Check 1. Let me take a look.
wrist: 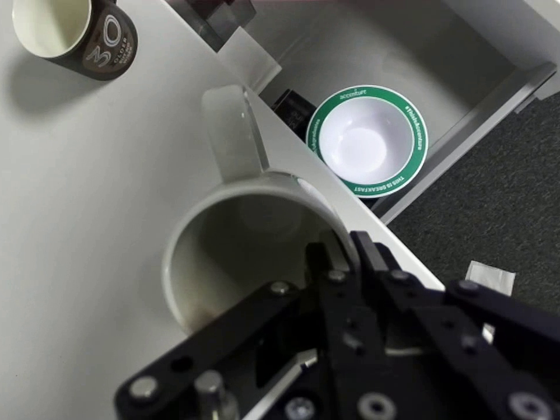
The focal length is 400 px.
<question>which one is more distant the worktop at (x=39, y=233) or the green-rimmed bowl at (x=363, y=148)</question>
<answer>green-rimmed bowl</answer>
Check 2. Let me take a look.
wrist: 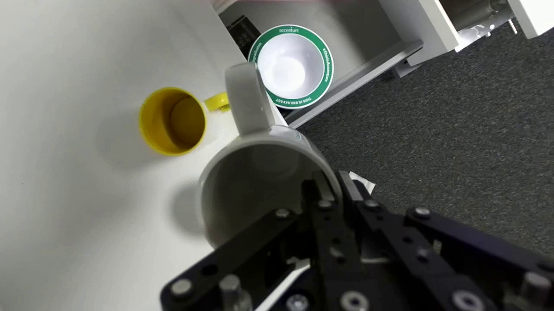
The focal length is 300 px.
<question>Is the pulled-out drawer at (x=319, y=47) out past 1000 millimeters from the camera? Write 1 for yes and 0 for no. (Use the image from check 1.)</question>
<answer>0</answer>
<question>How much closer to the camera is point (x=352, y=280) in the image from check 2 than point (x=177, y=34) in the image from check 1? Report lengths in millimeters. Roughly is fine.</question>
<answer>371</answer>
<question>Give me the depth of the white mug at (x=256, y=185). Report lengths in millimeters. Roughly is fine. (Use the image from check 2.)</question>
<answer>212</answer>
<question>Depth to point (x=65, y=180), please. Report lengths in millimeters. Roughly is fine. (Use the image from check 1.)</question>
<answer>482</answer>
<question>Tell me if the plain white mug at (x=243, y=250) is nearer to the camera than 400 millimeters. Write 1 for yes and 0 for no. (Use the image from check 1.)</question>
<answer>1</answer>
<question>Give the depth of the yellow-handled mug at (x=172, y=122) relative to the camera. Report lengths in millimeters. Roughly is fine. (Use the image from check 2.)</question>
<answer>433</answer>
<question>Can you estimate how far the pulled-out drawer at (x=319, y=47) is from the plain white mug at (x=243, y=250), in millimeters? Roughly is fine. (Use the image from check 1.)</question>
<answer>492</answer>
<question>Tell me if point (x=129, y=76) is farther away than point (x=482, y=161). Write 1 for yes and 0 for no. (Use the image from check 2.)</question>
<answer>0</answer>
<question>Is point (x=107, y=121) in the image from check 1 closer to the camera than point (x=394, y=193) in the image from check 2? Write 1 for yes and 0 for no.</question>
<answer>1</answer>
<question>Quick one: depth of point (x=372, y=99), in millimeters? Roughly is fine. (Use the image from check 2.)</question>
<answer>1315</answer>
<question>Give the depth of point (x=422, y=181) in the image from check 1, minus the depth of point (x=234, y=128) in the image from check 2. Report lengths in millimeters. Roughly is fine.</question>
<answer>95</answer>
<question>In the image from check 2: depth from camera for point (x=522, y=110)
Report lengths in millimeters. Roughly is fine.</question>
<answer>1300</answer>
